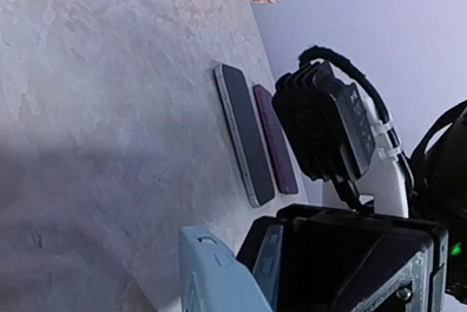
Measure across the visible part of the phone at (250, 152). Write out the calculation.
Actual size ≈ 14.5 cm
Endpoints: (227, 65), (264, 204)
Size in the image = √((264 - 227)² + (204 - 65)²) = 144 px
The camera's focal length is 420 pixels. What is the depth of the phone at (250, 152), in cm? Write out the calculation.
Depth = focal length · actual size / size in the image = 420 · 14.5 / 144 = 42.3 cm
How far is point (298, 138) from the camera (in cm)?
18.9
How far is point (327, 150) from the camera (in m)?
0.184
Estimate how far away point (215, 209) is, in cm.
32.2
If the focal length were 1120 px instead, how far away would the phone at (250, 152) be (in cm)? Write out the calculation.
Depth = focal length · actual size / size in the image = 1120 · 14.5 / 144 = 112.8 cm
